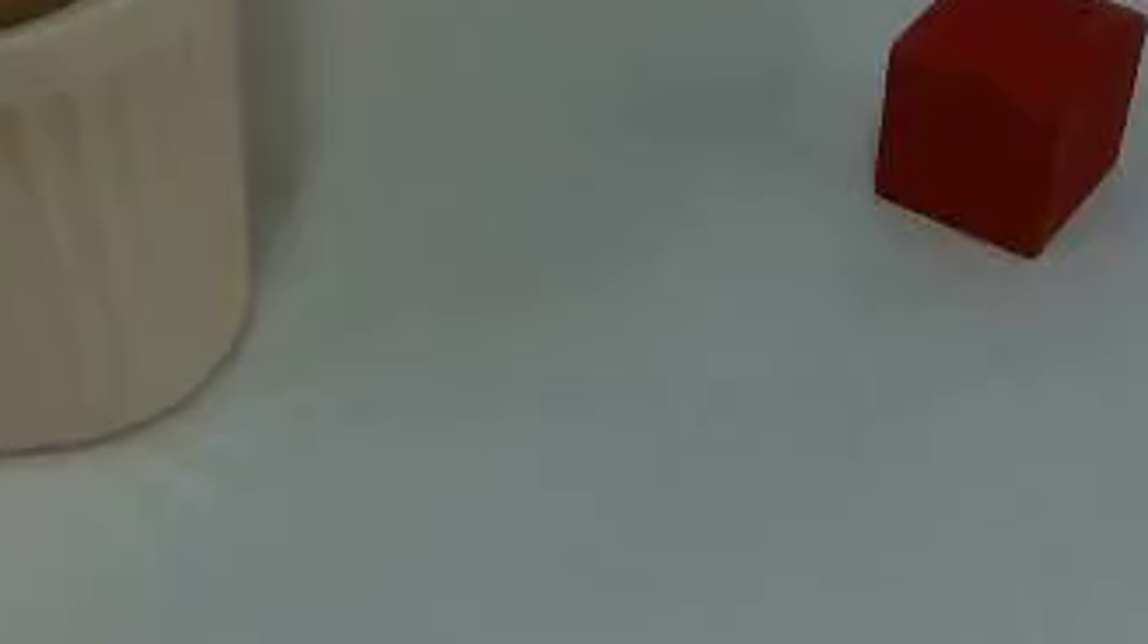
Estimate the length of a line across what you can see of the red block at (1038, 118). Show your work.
Real size: about 6.8 cm
Edge pixels: (892, 66), (1119, 148)
Size in pixels = sqrt((1119 - 892)^2 + (148 - 66)^2) = 241 px
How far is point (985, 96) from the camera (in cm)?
54.9
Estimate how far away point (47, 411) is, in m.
0.537
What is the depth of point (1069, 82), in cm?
53.8
